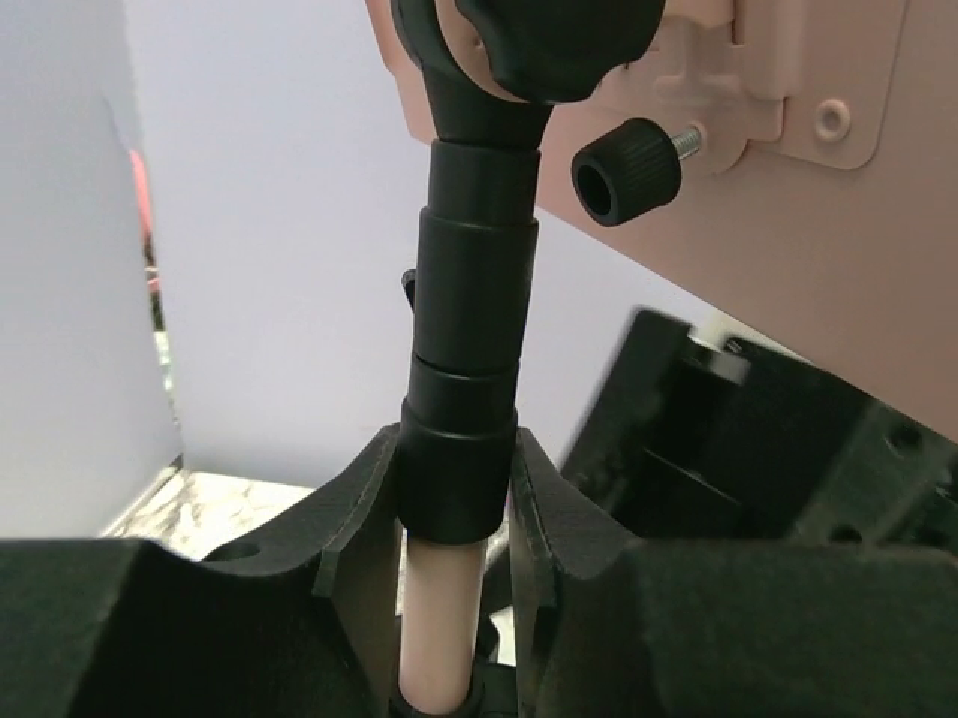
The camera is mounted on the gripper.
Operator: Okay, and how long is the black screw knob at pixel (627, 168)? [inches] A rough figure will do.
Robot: Looks like 1 in.
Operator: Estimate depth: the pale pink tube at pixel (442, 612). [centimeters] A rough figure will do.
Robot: Close to 14 cm.
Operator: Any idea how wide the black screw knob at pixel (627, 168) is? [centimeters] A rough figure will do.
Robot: About 2 cm, judging by the image.
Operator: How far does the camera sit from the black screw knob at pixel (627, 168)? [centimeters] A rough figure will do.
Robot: Around 12 cm.
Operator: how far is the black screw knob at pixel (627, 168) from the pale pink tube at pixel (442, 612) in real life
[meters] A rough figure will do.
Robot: ~0.11 m
